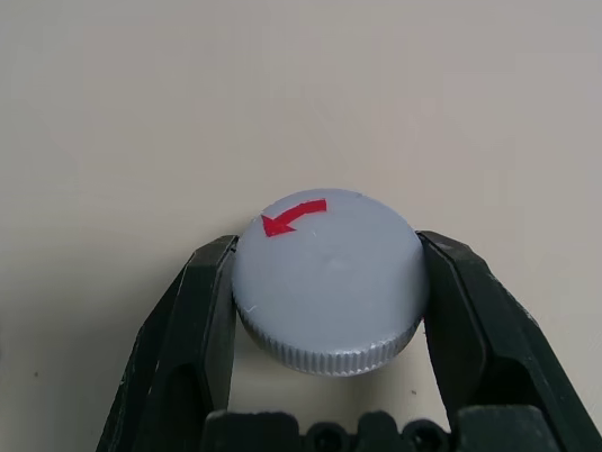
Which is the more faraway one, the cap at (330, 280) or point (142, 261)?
point (142, 261)

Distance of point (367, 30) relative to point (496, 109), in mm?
75 millimetres

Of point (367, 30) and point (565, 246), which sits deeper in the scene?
point (367, 30)

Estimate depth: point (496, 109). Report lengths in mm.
187 millimetres

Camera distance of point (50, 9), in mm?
237 millimetres

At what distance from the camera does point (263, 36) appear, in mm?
216 millimetres

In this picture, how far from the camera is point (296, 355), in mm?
100 millimetres

